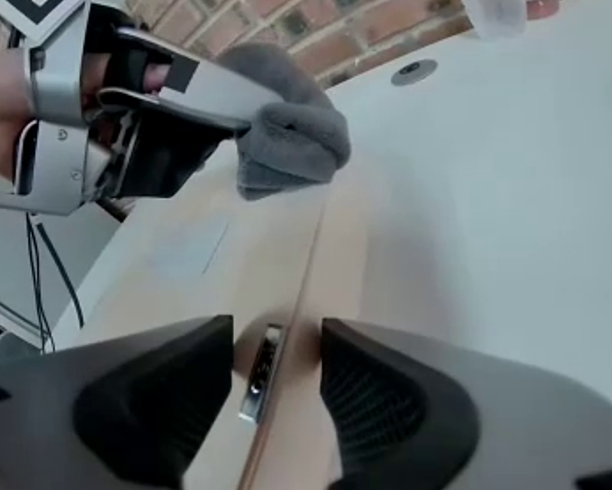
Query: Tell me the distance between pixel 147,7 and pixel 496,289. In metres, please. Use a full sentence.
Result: The vector from pixel 147,7 to pixel 496,289 has a length of 0.583 m.
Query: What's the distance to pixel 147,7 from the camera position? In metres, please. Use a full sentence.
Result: The camera depth at pixel 147,7 is 0.293 m.
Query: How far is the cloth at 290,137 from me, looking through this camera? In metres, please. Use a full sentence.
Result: Looking through the camera, the cloth at 290,137 is about 0.148 m away.
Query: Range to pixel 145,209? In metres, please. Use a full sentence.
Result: The distance between the lens and pixel 145,209 is 0.577 m.
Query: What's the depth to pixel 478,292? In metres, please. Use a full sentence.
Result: Pixel 478,292 has a depth from the camera of 0.133 m.
